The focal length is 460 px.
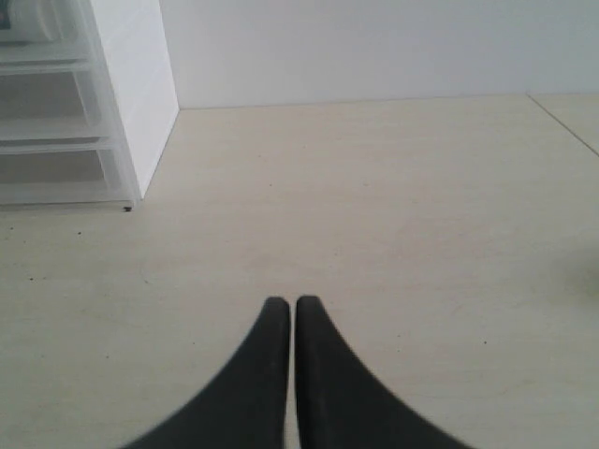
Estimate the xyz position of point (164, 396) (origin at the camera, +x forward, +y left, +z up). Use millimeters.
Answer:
(298, 86, -122)

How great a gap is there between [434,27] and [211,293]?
18.27 inches

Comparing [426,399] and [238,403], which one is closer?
[238,403]

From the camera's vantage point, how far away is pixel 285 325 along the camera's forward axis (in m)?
0.099

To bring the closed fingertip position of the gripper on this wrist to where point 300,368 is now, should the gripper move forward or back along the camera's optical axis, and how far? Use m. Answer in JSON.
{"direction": "back", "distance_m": 0.026}

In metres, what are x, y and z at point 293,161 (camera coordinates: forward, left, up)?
(0.540, 0.006, 0.051)

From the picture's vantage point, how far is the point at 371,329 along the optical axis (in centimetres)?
33.4

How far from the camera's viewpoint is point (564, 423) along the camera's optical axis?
0.899 feet

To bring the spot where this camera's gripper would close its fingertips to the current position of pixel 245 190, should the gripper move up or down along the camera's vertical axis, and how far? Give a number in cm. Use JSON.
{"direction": "up", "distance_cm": 4.8}

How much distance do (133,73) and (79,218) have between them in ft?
0.507

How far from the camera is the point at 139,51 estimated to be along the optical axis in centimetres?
49.5

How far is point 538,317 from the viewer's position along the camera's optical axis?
1.113 feet

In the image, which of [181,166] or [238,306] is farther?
[181,166]

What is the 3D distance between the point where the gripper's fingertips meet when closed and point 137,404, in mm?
221

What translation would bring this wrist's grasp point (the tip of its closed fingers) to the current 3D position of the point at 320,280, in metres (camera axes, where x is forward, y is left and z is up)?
(0.258, -0.019, -0.030)

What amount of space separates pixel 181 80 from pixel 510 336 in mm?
520

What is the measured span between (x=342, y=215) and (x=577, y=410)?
239 millimetres

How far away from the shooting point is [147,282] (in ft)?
1.255

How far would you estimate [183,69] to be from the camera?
0.637 metres

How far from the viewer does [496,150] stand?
545 millimetres

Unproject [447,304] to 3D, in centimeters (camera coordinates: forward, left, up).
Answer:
(35.2, -11.4, -7.6)

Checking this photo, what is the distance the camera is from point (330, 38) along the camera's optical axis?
0.618 meters

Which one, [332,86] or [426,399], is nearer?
[426,399]

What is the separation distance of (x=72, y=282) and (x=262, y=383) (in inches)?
14.14

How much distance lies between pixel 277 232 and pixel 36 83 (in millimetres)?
247

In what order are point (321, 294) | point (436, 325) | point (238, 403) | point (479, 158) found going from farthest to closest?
point (479, 158) → point (321, 294) → point (436, 325) → point (238, 403)

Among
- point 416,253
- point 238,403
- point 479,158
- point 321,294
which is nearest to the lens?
point 238,403
